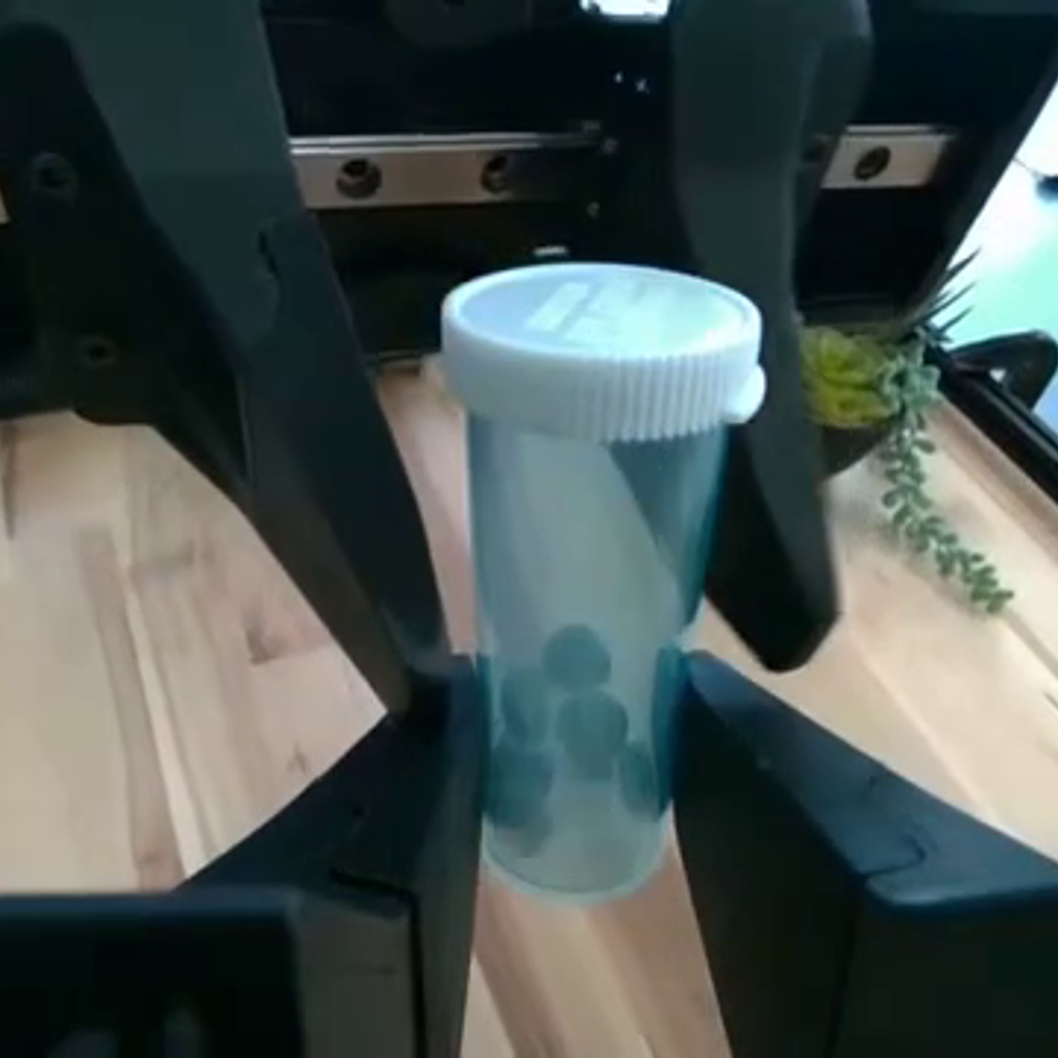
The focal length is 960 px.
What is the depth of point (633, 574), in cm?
8.6
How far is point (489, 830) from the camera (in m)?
0.102
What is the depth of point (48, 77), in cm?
9.4
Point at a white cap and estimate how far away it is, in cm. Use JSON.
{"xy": [598, 351], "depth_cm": 7.7}
